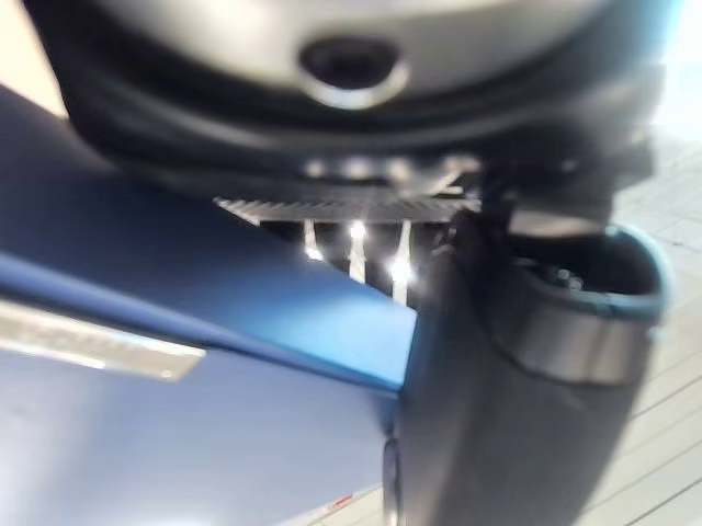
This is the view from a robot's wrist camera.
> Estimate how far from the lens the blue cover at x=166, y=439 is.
71 mm.
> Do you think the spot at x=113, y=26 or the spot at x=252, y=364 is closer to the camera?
The spot at x=113, y=26.
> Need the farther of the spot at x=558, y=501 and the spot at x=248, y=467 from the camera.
The spot at x=248, y=467.
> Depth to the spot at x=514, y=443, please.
57 mm.
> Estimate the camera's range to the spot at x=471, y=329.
58 mm.
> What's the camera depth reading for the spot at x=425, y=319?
69 mm.
